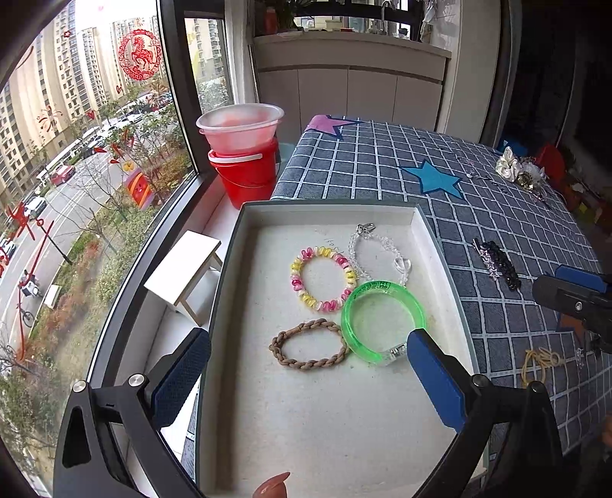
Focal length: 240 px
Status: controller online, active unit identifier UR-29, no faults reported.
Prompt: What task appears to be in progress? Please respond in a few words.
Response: Sorting or picking up bracelets

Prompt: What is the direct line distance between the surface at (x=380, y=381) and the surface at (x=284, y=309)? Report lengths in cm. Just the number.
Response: 10.4

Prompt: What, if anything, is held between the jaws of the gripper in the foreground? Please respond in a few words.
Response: Nothing; the jaws are open

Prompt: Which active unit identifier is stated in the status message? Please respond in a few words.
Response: UR-29

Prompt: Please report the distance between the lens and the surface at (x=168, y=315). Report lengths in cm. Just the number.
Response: 81.1

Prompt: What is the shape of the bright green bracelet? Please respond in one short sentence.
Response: The bright green bracelet is a round ring.

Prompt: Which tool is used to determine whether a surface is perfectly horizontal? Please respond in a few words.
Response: A spirit level

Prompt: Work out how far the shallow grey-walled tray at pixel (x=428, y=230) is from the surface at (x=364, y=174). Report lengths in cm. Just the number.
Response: 16.7

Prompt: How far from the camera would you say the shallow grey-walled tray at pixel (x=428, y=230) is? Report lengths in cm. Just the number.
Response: 23.2

